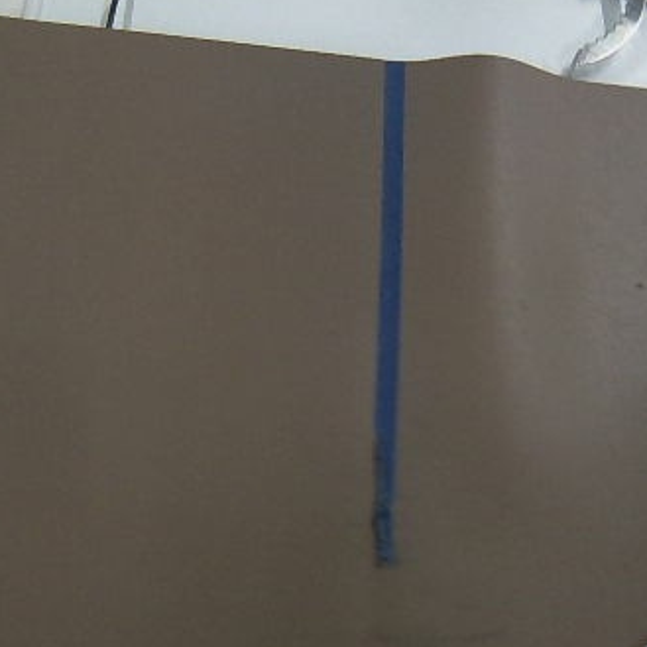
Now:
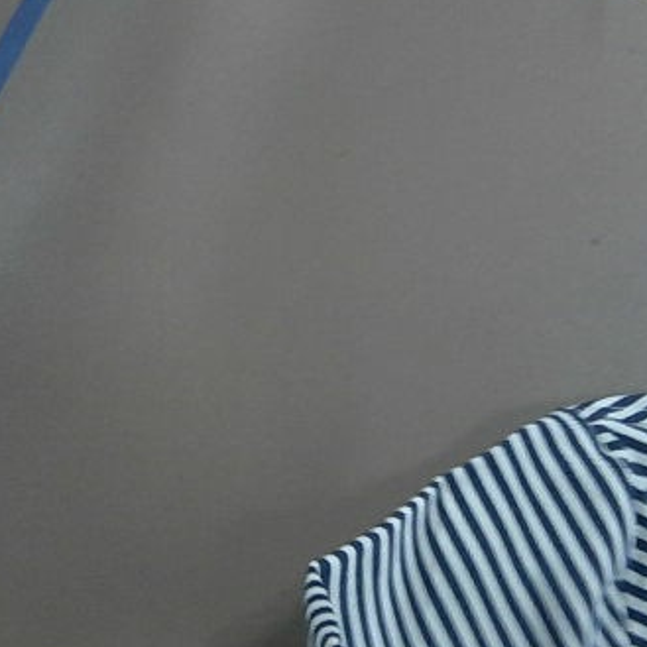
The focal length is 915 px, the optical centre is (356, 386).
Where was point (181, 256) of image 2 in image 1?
[567, 386]
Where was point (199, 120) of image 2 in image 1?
[539, 277]
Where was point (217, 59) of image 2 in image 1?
[532, 224]
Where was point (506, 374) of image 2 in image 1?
out of view
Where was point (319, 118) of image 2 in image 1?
[615, 258]
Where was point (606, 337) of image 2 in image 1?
out of view
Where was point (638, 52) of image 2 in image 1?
out of view
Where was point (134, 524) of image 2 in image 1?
[610, 581]
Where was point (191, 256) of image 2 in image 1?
[573, 385]
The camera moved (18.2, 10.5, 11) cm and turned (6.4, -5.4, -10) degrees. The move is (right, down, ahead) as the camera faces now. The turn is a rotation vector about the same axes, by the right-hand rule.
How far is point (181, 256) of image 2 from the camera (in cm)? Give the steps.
In image 1: (567, 386)
Lens distortion: small
With the camera's turn undone = (567, 386) rotated by (-6.4, 5.4, 10) degrees = (650, 535)
Shift in x = 650 - 181 = 469 px
Pixels from centre = 650 - 356 = 294 px
Depth = (focal length * move right - pixels from centre * move ahead) / shift = (915 * 18.2 - 294 * 11) / 469 = (16653 - 3234) / 469 = 13419 / 469 = 28.6 cm
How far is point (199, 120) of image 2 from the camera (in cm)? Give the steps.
In image 1: (539, 277)
Lens distortion: small
With the camera's turn undone = (539, 277) rotated by (-6.4, 5.4, 10) degrees = (637, 419)
Shift in x = 637 - 199 = 438 px
Pixels from centre = 637 - 356 = 281 px
Depth = (focal length * move right - pixels from centre * move ahead) / shift = (915 * 18.2 - 281 * 11) / 438 = (16653 - 3091) / 438 = 13562 / 438 = 31.0 cm
